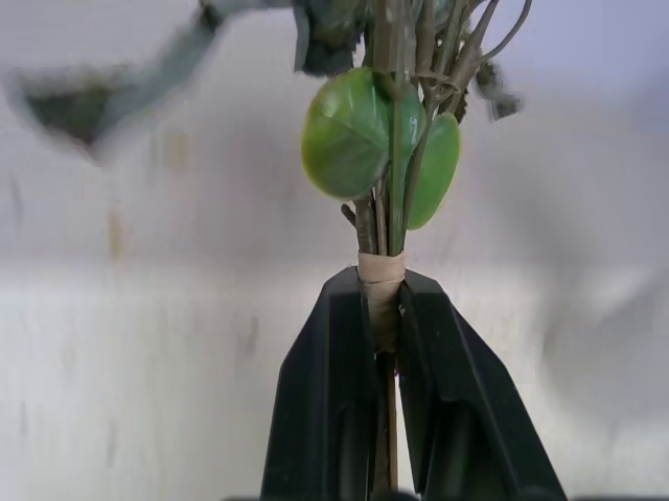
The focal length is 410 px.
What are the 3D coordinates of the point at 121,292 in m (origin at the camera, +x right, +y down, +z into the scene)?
(-0.131, 0.025, 0.255)

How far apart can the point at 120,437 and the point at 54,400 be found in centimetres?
3.8

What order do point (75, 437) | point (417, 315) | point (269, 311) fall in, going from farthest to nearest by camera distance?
point (269, 311), point (75, 437), point (417, 315)

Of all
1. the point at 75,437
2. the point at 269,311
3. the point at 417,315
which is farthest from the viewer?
the point at 269,311

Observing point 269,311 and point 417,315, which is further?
point 269,311

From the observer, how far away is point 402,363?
0.079m

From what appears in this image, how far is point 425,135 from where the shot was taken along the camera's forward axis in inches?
3.21

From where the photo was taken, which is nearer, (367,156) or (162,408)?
(367,156)

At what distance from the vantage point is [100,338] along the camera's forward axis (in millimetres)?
233

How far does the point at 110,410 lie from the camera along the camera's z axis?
21.2 cm

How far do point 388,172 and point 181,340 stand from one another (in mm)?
209

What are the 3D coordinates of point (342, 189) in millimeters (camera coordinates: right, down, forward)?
(2, -12, 80)

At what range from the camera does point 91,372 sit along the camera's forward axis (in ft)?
0.722

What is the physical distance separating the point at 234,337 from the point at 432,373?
215 millimetres

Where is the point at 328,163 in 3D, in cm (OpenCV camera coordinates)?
(-0.1, -1.7, 7.8)

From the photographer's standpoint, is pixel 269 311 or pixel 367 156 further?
pixel 269 311

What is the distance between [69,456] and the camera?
0.635 feet

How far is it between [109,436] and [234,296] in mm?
108

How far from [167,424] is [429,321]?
7.65 inches

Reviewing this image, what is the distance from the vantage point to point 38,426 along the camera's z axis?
0.197 metres

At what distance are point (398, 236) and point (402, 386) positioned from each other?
2.9 centimetres

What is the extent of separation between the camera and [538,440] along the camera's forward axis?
0.060m

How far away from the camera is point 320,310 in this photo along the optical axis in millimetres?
78
